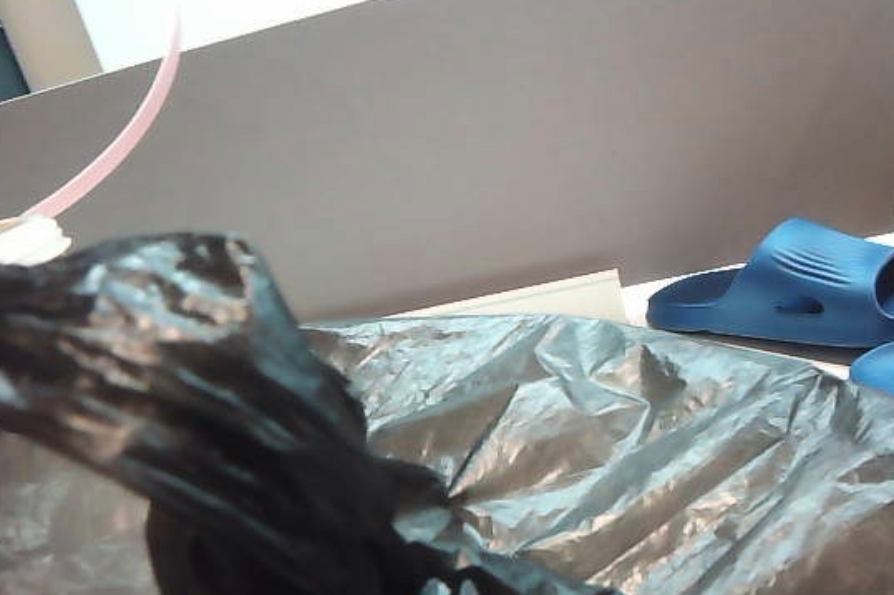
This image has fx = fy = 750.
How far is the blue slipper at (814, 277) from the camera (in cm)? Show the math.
Real span ≈ 9.5 cm
Edges: (808, 344), (820, 227)
Span in pixels = √((820 − 808)² + (344 − 227)²) = 118 px
Depth = focal length × real span / span in pixels = 750 × 9.5 / 118 = 60.4 cm
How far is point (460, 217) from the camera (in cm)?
75.6
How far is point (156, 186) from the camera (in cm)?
76.8
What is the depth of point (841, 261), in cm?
55.7
